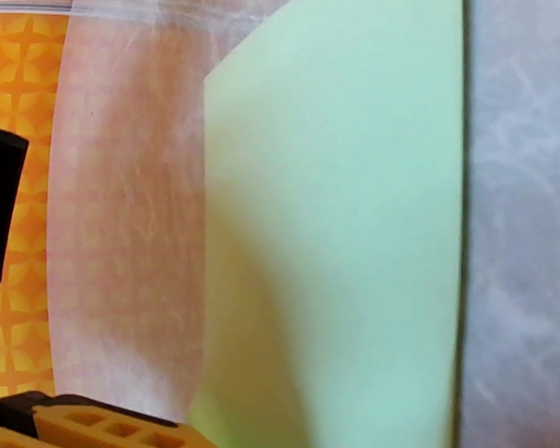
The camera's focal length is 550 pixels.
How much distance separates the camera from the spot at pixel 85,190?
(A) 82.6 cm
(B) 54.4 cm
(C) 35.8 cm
C
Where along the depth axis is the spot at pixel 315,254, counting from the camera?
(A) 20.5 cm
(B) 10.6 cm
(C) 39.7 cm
B
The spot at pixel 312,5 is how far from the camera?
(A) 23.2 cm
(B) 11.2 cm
B
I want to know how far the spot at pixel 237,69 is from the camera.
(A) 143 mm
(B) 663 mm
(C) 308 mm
A
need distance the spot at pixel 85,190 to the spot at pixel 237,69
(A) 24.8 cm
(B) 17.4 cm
A
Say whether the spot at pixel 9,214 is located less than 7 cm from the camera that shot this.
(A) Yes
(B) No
B
